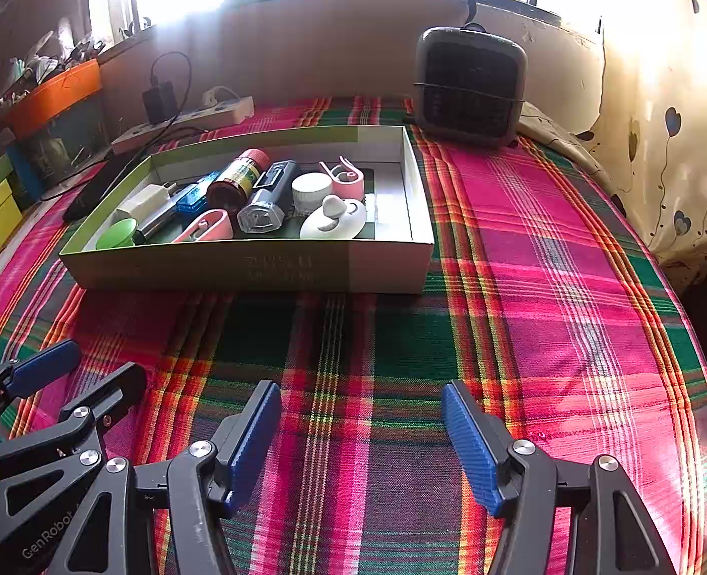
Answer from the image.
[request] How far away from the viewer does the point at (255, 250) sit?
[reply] Roughly 13.9 cm.
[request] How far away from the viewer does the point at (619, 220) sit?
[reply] Roughly 22.3 cm.
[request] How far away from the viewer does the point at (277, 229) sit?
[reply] Roughly 19.5 cm.
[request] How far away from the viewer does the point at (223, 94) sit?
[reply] Roughly 41.5 cm.
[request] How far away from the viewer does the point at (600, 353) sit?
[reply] Roughly 12.8 cm.
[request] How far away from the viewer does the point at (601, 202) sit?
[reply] Roughly 24.3 cm.
